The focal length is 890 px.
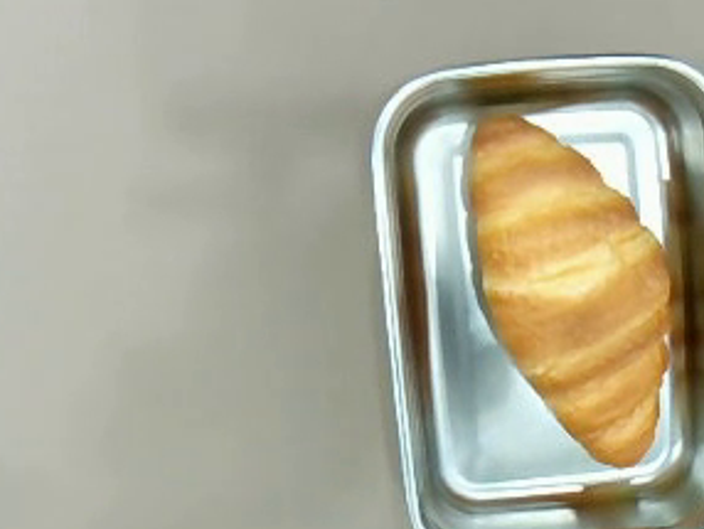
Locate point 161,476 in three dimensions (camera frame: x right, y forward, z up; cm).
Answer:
(-8.6, 38.7, -9.3)

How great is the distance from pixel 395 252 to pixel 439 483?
0.103 meters

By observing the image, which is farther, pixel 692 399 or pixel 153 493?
pixel 153 493

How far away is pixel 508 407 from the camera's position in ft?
1.208

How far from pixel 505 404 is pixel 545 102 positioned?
0.126 m

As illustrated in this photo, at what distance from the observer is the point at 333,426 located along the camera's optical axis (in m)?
0.377

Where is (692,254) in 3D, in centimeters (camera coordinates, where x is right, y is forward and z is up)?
(13.7, 34.4, 0.6)

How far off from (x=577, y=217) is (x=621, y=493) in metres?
0.130

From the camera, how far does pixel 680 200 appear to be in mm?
346

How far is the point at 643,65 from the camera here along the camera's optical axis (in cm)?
29.4

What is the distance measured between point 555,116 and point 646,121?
0.124 ft

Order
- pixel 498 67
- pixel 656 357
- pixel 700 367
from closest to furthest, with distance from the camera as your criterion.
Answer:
pixel 498 67, pixel 656 357, pixel 700 367

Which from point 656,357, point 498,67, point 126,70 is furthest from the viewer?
point 126,70

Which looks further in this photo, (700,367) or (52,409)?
(52,409)

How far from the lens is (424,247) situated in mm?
363

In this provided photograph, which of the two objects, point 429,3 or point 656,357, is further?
point 429,3

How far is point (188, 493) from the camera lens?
0.387 m

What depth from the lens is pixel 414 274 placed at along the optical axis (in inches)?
14.20

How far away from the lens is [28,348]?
1.272 ft

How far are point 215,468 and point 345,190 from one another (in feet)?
0.441

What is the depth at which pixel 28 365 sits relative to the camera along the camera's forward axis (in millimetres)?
389

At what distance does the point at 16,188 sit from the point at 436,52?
0.627ft

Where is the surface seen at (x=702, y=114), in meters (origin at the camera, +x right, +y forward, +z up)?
(0.127, 0.308, 0.058)
